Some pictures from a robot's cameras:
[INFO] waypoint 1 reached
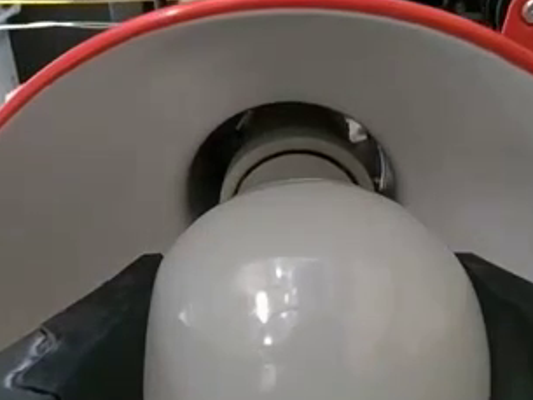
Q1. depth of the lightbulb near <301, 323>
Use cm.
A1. 8.3 centimetres.

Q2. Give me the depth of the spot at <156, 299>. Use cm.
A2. 9.0 centimetres.

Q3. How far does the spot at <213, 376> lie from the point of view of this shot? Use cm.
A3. 8.3 centimetres.

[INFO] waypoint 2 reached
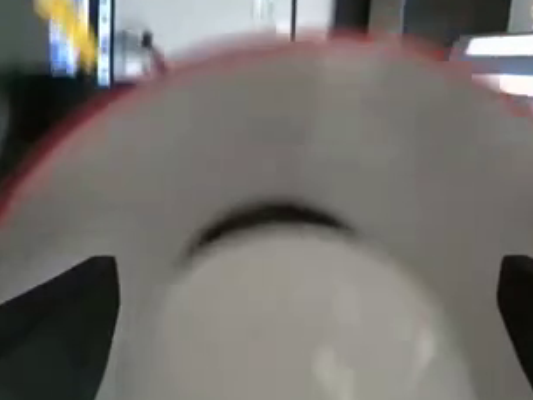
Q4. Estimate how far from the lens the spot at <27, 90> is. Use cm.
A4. 28.0 centimetres.

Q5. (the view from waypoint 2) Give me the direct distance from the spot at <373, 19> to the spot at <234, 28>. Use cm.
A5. 68.6 centimetres.

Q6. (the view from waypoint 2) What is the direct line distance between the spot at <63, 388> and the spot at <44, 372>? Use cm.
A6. 0.7 centimetres.

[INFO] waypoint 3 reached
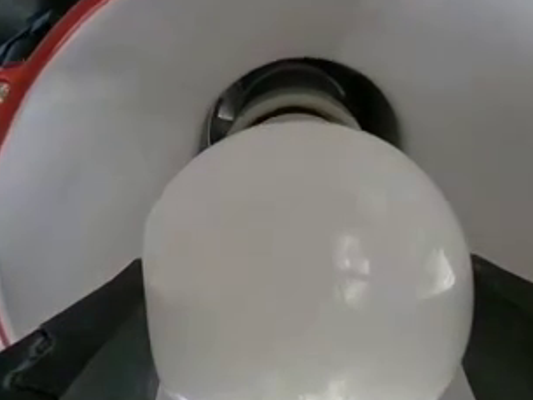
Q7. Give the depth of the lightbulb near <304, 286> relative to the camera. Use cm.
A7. 8.6 centimetres.

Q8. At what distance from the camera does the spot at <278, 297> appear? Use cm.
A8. 8.6 centimetres.

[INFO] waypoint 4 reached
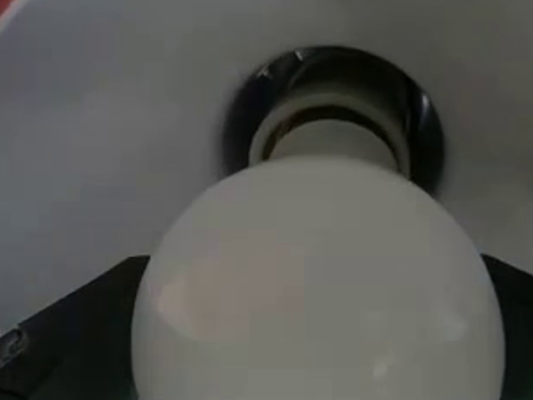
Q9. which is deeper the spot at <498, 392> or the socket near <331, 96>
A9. The socket near <331, 96>.

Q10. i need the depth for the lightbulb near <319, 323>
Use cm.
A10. 7.7 centimetres.

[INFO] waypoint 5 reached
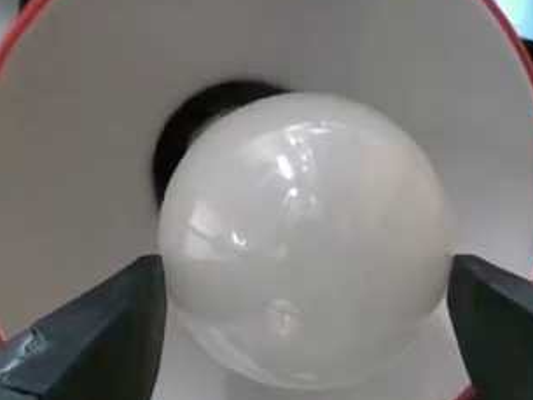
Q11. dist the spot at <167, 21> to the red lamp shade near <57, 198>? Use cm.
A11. 5.6 centimetres.

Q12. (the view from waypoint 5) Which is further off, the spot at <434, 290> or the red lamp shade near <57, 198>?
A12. The red lamp shade near <57, 198>.

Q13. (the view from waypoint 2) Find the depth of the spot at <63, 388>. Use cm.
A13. 8.4 centimetres.

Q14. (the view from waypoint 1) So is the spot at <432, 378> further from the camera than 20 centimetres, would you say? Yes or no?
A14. No.

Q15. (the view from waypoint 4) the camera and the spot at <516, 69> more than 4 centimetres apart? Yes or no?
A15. Yes.

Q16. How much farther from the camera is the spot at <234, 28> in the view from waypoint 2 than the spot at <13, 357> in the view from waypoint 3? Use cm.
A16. 250.3 centimetres.

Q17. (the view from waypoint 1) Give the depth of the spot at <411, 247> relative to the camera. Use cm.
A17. 9.2 centimetres.

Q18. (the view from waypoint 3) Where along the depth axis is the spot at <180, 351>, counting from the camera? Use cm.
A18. 8.8 centimetres.

